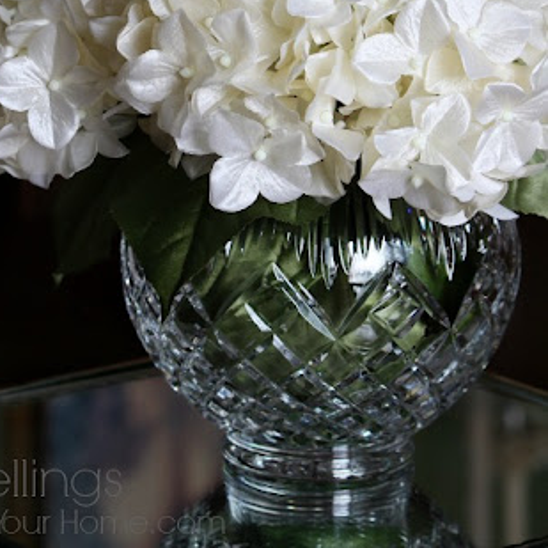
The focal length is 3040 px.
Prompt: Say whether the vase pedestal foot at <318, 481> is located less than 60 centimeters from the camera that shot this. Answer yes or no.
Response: No.

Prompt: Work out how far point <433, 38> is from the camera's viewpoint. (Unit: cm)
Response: 123.0 centimeters.

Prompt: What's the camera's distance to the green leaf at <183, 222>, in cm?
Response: 128.9 centimeters.

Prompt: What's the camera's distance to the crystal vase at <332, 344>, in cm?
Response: 133.7 centimeters.

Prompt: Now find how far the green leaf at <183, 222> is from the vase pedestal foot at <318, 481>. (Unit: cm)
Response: 16.5 centimeters.

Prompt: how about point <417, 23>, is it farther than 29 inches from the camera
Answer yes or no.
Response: Yes.

